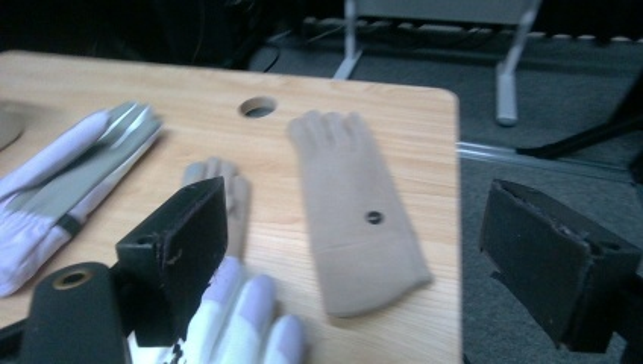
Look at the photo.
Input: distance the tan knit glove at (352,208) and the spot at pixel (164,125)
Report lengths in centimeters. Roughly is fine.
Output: 28 cm.
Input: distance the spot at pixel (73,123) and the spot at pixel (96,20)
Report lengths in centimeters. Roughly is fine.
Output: 129 cm.
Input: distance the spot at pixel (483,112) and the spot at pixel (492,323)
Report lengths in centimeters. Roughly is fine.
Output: 94 cm.
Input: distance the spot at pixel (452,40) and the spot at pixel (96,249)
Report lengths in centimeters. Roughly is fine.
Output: 211 cm.
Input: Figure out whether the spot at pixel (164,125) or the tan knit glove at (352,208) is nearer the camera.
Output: The tan knit glove at (352,208).
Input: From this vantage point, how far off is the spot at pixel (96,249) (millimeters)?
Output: 295 mm.
